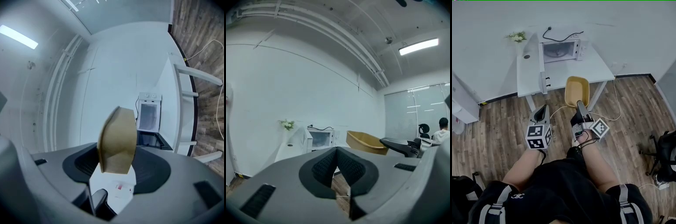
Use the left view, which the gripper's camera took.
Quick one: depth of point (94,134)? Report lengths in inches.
53.5 inches.
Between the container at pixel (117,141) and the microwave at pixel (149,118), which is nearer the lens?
The container.
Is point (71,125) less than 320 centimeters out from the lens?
Yes.
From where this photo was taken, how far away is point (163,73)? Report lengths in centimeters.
56.1 centimeters.
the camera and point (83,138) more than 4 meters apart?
No.
